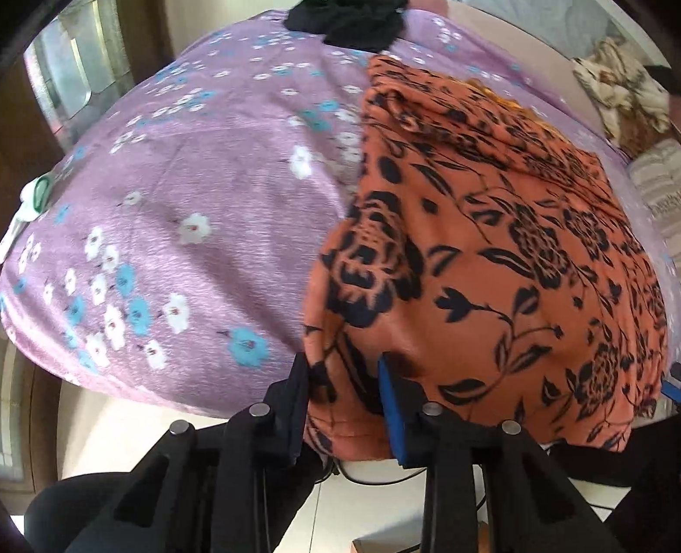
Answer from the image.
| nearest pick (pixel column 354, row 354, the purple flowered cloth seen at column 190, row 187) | Pixel column 354, row 354 |
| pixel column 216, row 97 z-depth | 23.9 cm |
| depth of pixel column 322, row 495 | 38.9 cm |
